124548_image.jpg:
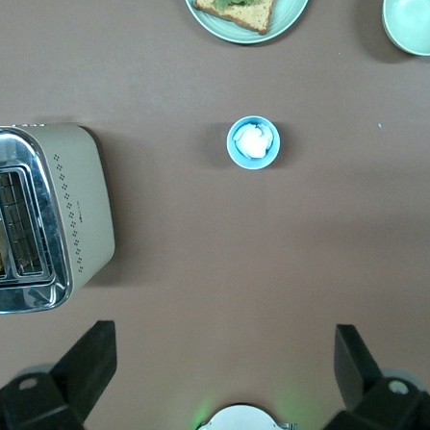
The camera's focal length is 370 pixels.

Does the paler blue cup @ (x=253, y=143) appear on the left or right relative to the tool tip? Right
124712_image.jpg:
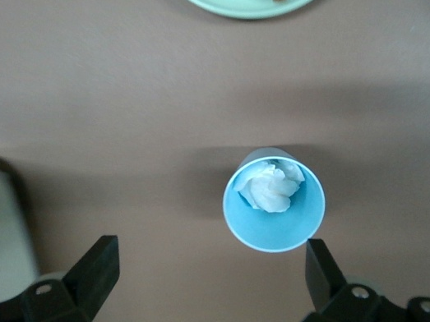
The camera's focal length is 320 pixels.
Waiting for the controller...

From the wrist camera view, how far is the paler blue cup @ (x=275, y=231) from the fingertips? 122 mm
